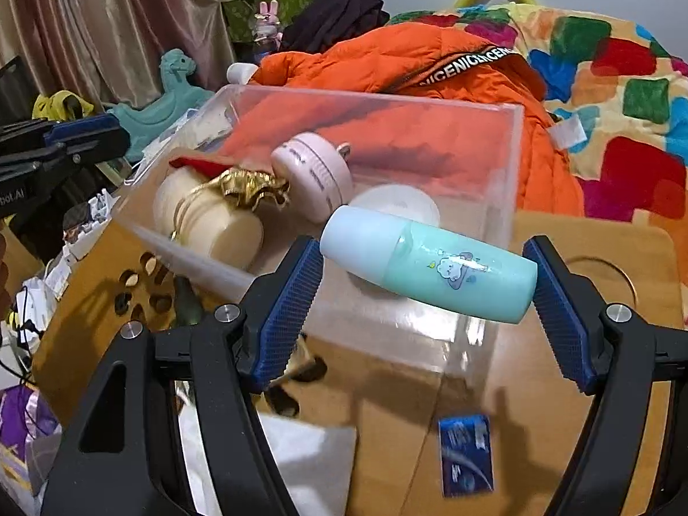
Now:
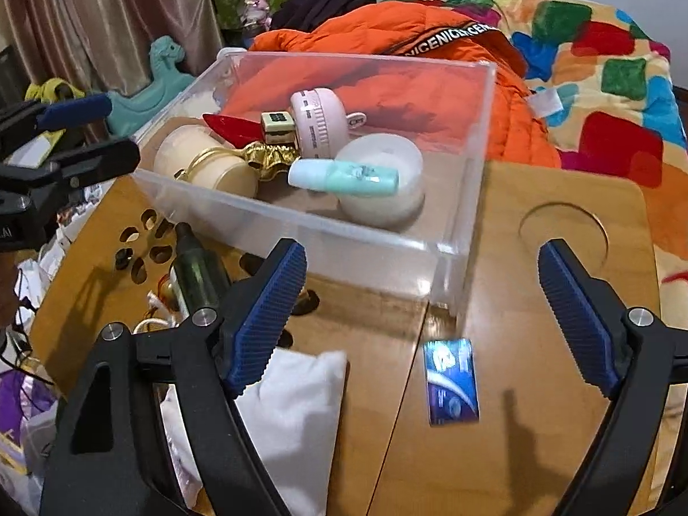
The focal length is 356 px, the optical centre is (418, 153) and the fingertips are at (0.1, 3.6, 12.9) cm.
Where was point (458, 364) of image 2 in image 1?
[474, 440]
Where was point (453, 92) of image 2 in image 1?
[472, 130]
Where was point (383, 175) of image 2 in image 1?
[396, 237]
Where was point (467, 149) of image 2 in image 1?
[489, 196]
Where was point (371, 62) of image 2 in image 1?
[381, 100]
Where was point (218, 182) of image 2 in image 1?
[218, 236]
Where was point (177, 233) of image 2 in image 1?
[176, 287]
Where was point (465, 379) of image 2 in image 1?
[481, 454]
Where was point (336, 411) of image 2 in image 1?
[346, 485]
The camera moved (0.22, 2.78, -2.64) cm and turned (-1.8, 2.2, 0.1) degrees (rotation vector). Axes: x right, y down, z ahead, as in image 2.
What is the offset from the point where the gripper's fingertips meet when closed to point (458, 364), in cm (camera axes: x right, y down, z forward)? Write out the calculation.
Match in image 1: (474, 440)
Lens distortion: too large to triangulate
Depth ≈ 17.1 cm
Right of the camera ≈ 2.2 cm
Down from the camera ≈ 11.7 cm
From the fingertips = (right, down, depth) − fingertips = (2.2, 11.7, 17.1) − (0.1, 3.6, 12.9) = (2.1, 8.1, 4.2) cm
Between the fingers? no
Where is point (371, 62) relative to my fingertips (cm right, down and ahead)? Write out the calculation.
Match in image 1: (381, 100)
Lens distortion: too large to triangulate
Depth ≈ 27.6 cm
Right of the camera ≈ -3.8 cm
Down from the camera ≈ -7.2 cm
From the fingertips = (right, down, depth) − fingertips = (-3.8, -7.2, 27.6) − (0.1, 3.6, 12.9) = (-3.9, -10.8, 14.7) cm
Between the fingers? no
